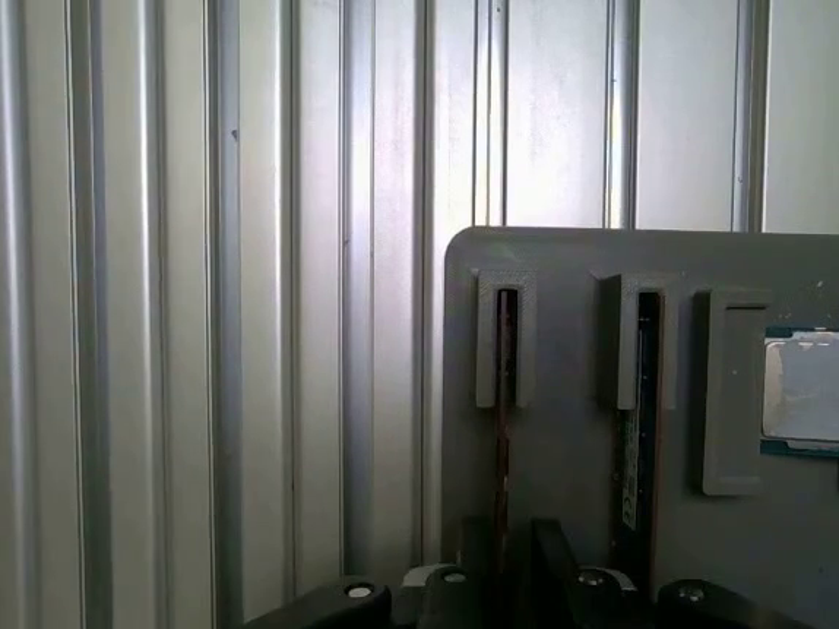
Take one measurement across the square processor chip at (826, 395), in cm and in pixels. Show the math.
True span: about 3.6 cm
Endpoints: (824, 455), (829, 329)
Apparent span = sqrt((829 - 824)^2 + (455 - 329)^2) = 126 px
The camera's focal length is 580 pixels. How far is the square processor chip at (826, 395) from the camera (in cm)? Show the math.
Distance from the camera = focal length * true span / apparent span = 580 * 3.6 / 126 = 16.6 cm
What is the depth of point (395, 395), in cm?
17.6
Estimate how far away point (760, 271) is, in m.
0.17
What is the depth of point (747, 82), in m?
0.17
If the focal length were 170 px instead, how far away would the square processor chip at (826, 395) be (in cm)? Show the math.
Distance from the camera = focal length * true span / apparent span = 170 * 3.6 / 126 = 4.9 cm
